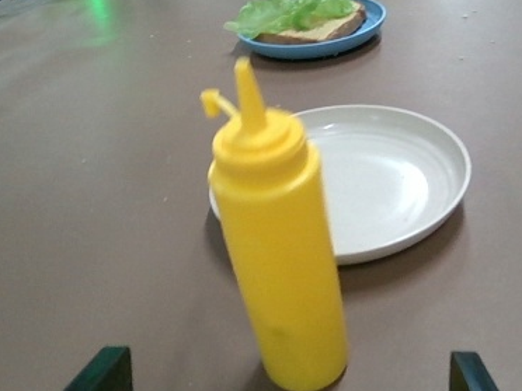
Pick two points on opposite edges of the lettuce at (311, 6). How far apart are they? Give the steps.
Real size ≈ 15.3 cm
Opposite edges: (238, 17), (353, 1)
Size in the image = √((353 − 238)² + (17 − 1)²) = 116 px
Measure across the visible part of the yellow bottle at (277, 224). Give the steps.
Real size ≈ 4.5 cm
Opposite edges: (224, 239), (326, 212)
Size in the image = √((326 − 224)² + (239 − 212)²) = 106 px
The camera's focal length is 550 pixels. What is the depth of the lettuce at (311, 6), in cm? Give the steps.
Distance from the camera = focal length × real size ÷ size in the image = 550 × 15.3 ÷ 116 = 72.5 cm
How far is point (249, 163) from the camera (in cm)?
20.6
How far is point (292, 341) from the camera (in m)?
0.258
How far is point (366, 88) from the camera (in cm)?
58.1
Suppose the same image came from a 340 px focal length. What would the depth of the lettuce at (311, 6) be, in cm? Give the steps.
Distance from the camera = focal length × real size ÷ size in the image = 340 × 15.3 ÷ 116 = 44.8 cm
